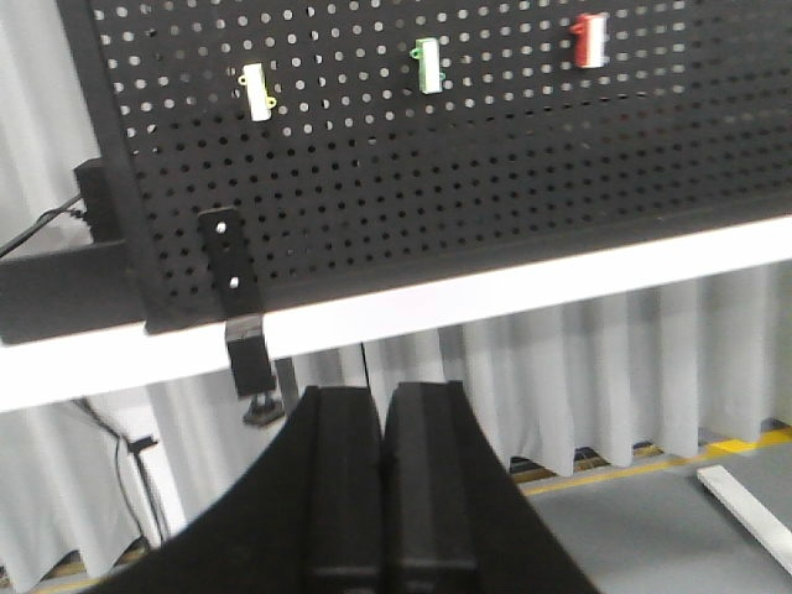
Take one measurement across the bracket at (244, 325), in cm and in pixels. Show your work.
Real span ≈ 18.0 cm
Endpoints: (218, 209), (267, 424)
Apparent span = √((267 - 218)² + (424 - 209)²) = 221 px
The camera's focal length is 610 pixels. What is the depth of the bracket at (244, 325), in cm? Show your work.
Depth = focal length × real span / apparent span = 610 × 18.0 / 221 = 49.7 cm
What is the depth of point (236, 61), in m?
0.441
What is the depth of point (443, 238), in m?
0.507
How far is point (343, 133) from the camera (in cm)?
46.6
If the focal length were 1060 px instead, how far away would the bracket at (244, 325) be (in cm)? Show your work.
Depth = focal length × real span / apparent span = 1060 × 18.0 / 221 = 86.3 cm
